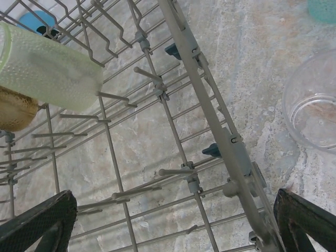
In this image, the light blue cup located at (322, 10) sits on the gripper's right.
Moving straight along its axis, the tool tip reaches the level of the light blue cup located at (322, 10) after 16.0 centimeters.
